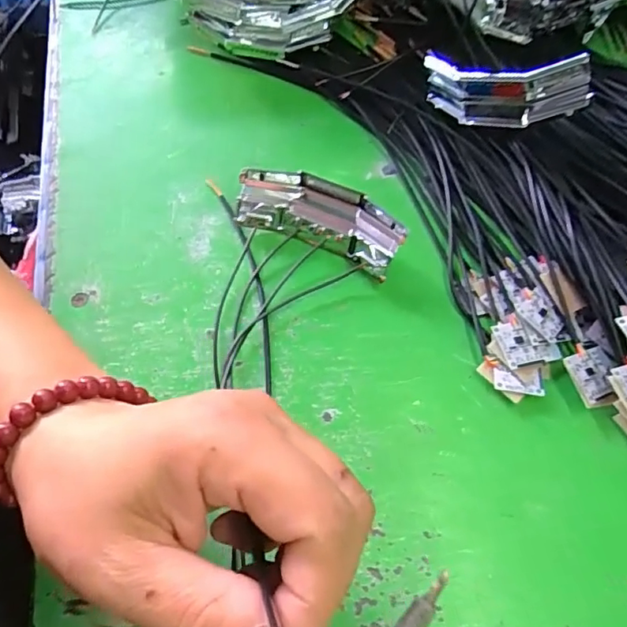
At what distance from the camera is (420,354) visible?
280 mm

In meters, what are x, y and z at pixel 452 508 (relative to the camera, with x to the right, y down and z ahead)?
(0.064, 0.090, 0.245)

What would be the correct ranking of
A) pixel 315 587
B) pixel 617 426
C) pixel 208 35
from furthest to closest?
pixel 208 35
pixel 617 426
pixel 315 587

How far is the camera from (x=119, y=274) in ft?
1.00

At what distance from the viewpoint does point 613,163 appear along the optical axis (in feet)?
1.01

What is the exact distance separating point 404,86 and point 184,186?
0.546 ft

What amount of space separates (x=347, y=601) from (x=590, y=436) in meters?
0.14

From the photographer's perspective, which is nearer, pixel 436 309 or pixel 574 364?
pixel 574 364

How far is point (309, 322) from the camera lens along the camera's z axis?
0.951ft

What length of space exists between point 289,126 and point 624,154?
0.20 metres

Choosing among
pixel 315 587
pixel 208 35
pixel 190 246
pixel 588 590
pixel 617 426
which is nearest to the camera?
pixel 315 587

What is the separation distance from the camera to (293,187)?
1.016 feet

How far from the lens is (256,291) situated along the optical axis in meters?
0.30

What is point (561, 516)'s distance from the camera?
244 millimetres

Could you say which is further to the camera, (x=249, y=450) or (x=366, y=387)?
(x=366, y=387)

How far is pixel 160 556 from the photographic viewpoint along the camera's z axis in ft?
0.46

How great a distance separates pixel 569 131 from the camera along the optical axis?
12.59 inches

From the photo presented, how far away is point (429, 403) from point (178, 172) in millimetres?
212

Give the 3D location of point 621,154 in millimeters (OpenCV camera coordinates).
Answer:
(178, -92, 309)

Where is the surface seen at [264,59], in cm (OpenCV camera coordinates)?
(-3.5, -18.1, 37.9)

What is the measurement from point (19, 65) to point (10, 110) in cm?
17.1

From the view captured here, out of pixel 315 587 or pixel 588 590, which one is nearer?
pixel 315 587

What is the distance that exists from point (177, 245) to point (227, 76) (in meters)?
0.15
